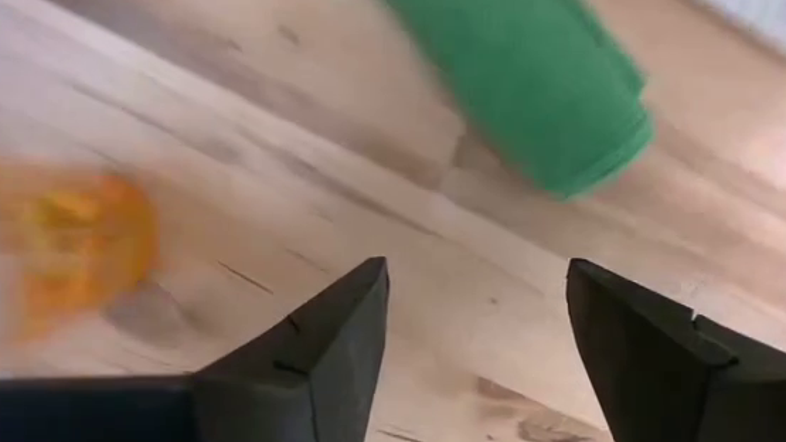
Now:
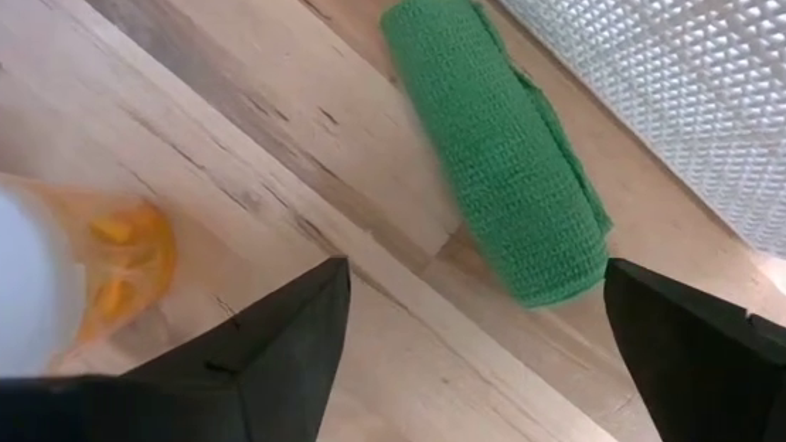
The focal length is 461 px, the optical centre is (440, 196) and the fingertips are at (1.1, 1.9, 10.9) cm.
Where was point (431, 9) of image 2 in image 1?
out of view
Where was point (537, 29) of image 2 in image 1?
out of view
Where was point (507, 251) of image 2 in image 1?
[525, 140]
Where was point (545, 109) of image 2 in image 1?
out of view
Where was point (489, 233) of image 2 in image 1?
[501, 125]
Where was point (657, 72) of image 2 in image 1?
out of view
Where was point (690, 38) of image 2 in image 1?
out of view
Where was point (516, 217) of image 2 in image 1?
[528, 100]
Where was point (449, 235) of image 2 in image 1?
[458, 139]
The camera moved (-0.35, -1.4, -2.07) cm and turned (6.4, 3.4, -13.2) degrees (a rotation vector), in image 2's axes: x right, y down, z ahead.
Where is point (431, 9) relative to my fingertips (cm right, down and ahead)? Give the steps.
Same point in image 1: out of view, so can't triangulate
Estimated depth ≈ 13.3 cm
Right of the camera = (x - centre x) · depth / focal length = (431 - 440) · 13.3 / 461 = -0.3 cm
Down from the camera = (y - centre y) · depth / focal length = (9 - 196) · 13.3 / 461 = -5.4 cm
From the fingertips = (right, down, depth) - fingertips = (-0.3, -5.4, 13.3) - (1.1, 1.9, 10.9) = (-1.4, -7.3, 2.4) cm
If I closed now, would that point be between the fingertips? no
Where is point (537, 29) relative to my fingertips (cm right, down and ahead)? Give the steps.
Same point in image 1: out of view, so can't triangulate
Estimated depth ≈ 15.9 cm
Right of the camera = (x - centre x) · depth / focal length = (537 - 440) · 15.9 / 461 = 3.3 cm
Down from the camera = (y - centre y) · depth / focal length = (29 - 196) · 15.9 / 461 = -5.8 cm
From the fingertips = (right, down, depth) - fingertips = (3.3, -5.8, 15.9) - (1.1, 1.9, 10.9) = (2.2, -7.7, 5.0) cm
If I closed now, would that point be between the fingertips? no
